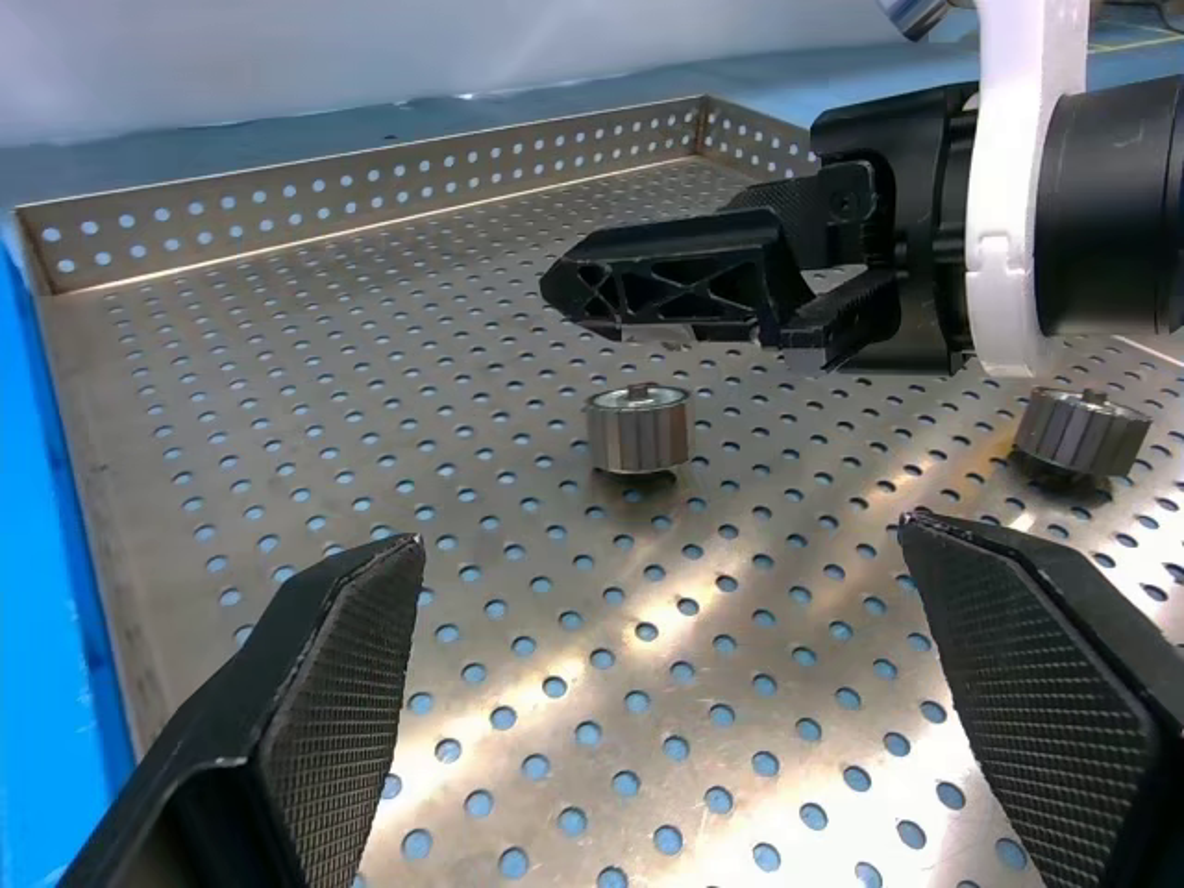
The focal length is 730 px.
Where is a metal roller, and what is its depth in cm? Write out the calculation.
Location: (639, 424)
Opposite edges: (589, 428), (690, 428)
Size in pixels = 690 - 589 = 101 px
Real size ≈ 3.7 cm
Depth = focal length · real size / size in pixels = 730 · 3.7 / 101 = 26.7 cm
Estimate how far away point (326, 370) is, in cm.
31.7
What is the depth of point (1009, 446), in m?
0.290
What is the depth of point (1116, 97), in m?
0.138
